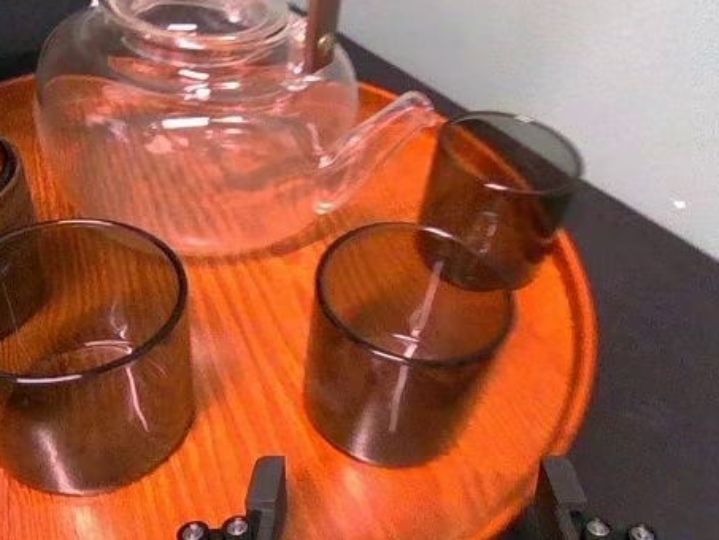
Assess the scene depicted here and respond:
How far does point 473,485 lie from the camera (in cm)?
21.7

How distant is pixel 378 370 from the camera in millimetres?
184

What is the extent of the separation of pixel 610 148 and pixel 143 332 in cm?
29.6

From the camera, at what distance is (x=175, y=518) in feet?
0.643

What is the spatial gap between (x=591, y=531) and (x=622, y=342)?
0.158 meters

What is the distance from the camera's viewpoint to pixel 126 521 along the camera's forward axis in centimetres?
19.3

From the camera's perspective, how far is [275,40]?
25.5cm

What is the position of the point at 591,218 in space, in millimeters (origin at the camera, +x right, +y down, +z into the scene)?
(136, -30, 362)

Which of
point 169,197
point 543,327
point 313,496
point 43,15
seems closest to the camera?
point 313,496

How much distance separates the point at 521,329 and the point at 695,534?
0.104m

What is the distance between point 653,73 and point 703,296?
12.9 centimetres

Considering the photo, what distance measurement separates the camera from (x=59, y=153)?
26.2 centimetres

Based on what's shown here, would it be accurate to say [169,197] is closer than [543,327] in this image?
Yes

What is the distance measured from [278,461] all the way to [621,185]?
0.995 ft

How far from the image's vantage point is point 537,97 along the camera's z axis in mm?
408

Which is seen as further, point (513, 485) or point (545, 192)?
point (545, 192)

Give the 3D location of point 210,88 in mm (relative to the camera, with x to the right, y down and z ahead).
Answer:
(-57, -70, 245)

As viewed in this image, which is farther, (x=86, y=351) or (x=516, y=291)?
(x=516, y=291)

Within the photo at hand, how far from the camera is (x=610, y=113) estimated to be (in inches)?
14.73

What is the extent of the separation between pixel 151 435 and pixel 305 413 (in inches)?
2.26

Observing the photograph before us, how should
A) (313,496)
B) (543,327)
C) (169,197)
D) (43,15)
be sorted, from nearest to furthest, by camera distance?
(313,496)
(169,197)
(543,327)
(43,15)

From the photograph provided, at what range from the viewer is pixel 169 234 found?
10.39 inches

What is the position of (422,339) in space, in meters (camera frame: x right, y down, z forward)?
(0.026, 0.028, 0.252)
